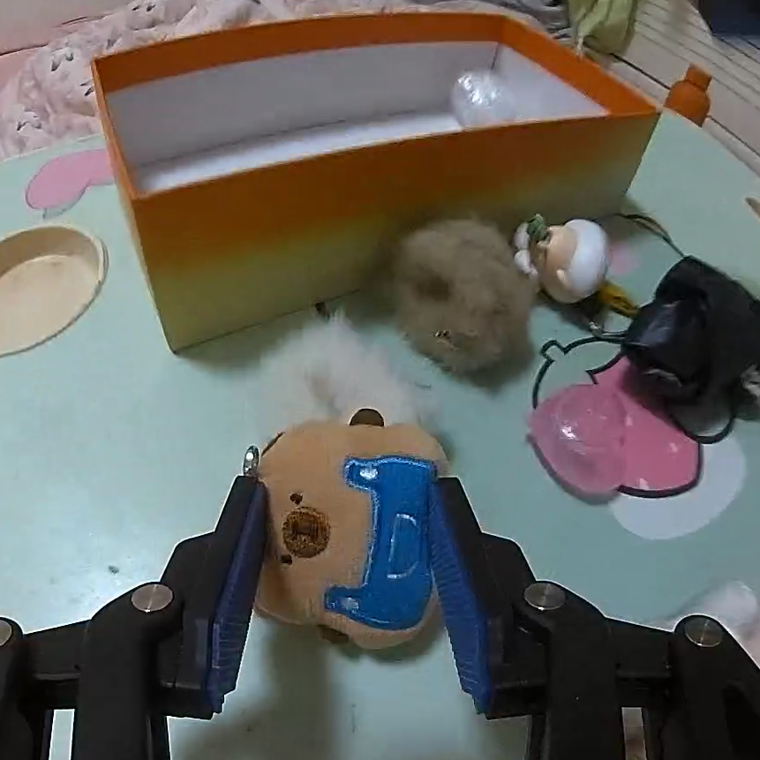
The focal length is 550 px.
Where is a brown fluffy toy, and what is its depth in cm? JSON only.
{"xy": [460, 289], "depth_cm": 17.1}
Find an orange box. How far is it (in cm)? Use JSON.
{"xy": [224, 189], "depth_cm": 14.8}
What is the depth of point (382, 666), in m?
0.131
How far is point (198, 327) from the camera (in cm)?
19.1
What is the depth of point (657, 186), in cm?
29.8
